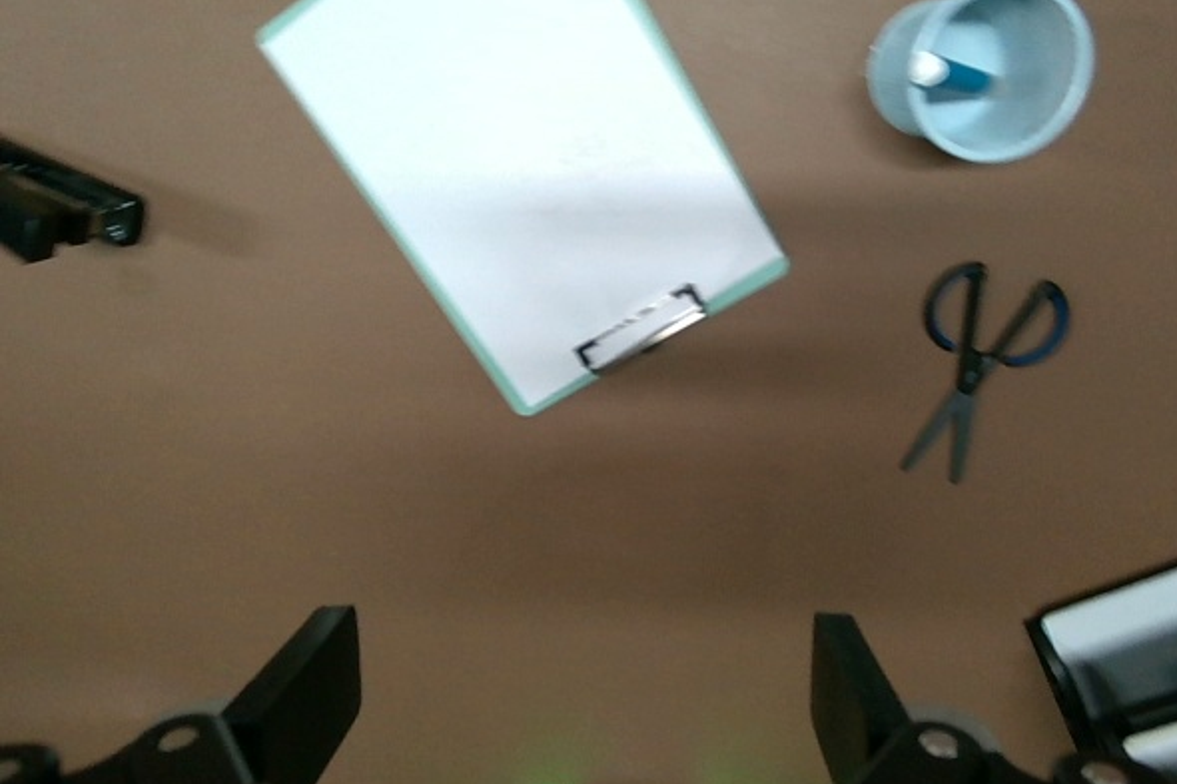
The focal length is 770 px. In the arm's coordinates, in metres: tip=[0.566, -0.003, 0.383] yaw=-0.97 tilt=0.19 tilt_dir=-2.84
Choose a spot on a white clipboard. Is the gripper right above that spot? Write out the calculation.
White clipboard: at (485, 68)
Going straight down, the gripper lands at: (651, 275)
Error right in the picture: about -0.106 m
Error up in the picture: about 0.136 m
Picture right, in the arm's axes = (cos(yaw), sin(yaw)) = (cos(-0.97), sin(-0.97)) = (0.565, -0.825)
Picture up, in the arm's axes = (-sin(yaw), cos(yaw)) = (0.825, 0.565)
Move = error right * picture right + error up * picture up = -0.106 * (0.565, -0.825) + 0.136 * (0.825, 0.565) = (0.052, 0.164) m
Goal = tip + move = (0.566, -0.003) + (0.052, 0.164) = (0.618, 0.161) m
Length of the move = sqrt(0.052^2 + 0.164^2) = 0.172 m
Lined up (within 0.02 m)? 0.172 >= 0.02, so no
